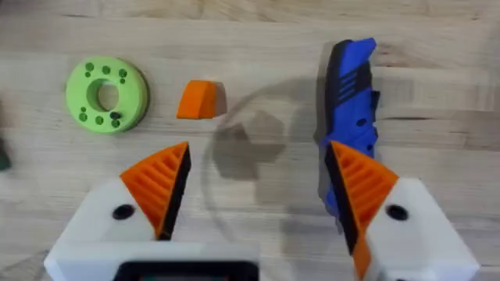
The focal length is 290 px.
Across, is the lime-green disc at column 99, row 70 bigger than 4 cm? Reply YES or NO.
YES

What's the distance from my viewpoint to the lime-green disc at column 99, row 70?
32.0 cm

